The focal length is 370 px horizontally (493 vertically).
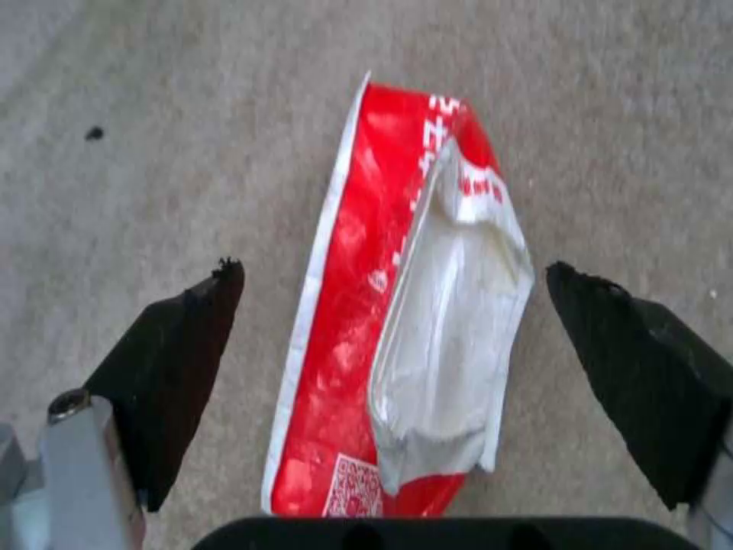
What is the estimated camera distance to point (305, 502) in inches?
6.13

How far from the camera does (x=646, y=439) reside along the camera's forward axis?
86mm

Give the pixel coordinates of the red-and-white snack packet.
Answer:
(397, 306)

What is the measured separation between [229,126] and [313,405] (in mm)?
132

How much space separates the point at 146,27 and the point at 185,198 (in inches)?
3.92

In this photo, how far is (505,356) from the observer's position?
15.9 centimetres

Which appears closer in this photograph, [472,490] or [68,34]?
[472,490]

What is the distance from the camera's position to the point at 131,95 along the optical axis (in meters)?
0.230

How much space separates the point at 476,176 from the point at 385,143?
0.045m

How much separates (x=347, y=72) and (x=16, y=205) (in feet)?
0.698

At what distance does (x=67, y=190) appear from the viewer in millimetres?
224

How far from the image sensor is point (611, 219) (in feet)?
0.570

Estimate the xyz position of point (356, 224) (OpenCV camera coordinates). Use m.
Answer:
(-0.005, -0.018, 0.170)

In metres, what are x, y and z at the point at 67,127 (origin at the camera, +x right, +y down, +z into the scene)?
(-0.189, -0.071, 0.233)

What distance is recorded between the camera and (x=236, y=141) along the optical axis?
0.695 feet

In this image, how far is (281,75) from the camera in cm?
21.6

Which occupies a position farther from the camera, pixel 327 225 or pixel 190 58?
pixel 190 58
